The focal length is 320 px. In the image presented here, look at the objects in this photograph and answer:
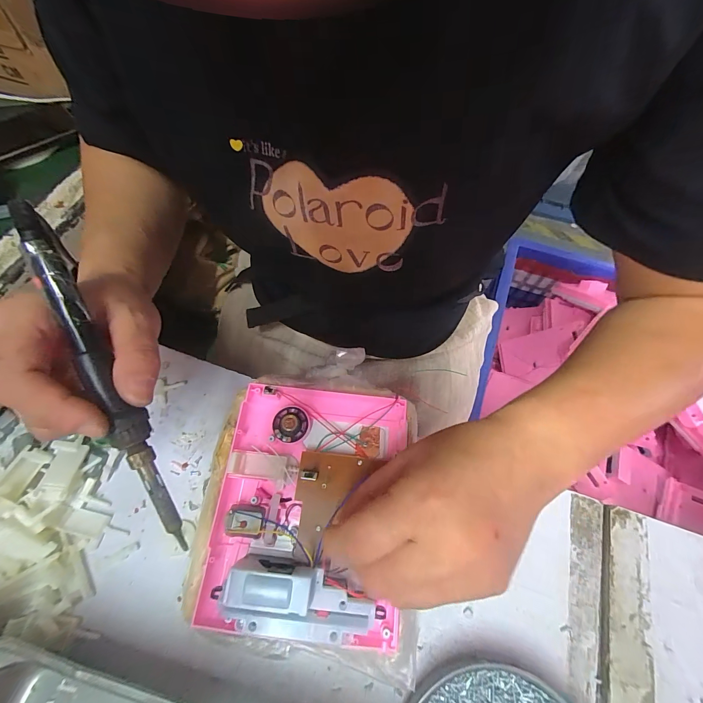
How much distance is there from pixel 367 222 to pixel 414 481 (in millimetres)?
156

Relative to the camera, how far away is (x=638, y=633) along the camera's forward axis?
23.7cm

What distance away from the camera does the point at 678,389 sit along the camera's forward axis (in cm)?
21.0

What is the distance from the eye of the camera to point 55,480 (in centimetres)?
25.2

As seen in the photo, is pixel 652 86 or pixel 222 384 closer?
pixel 652 86

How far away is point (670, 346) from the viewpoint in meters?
0.214

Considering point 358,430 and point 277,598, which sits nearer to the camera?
point 277,598

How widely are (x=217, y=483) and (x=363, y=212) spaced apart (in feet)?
0.710

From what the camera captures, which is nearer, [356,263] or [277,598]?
[277,598]

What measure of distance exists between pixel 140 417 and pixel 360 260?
173mm

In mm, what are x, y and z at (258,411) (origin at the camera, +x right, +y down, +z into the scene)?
(-78, 50, 269)

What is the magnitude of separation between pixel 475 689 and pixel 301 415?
22.0 centimetres

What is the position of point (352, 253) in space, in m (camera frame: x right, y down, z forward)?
(0.001, -0.072, 0.237)

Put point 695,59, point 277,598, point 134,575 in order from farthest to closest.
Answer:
point 134,575, point 277,598, point 695,59

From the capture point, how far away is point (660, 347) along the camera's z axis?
216 millimetres

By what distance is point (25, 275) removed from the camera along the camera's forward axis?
1.155 feet

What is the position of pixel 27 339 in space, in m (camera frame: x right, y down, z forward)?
(-0.152, -0.006, 0.151)

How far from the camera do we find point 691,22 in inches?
4.79

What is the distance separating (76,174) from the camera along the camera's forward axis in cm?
40.3

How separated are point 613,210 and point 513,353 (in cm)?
50.8

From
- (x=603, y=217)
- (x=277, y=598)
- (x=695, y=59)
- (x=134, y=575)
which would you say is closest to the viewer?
(x=695, y=59)

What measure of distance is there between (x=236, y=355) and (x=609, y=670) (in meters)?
0.441

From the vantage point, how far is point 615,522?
0.265m
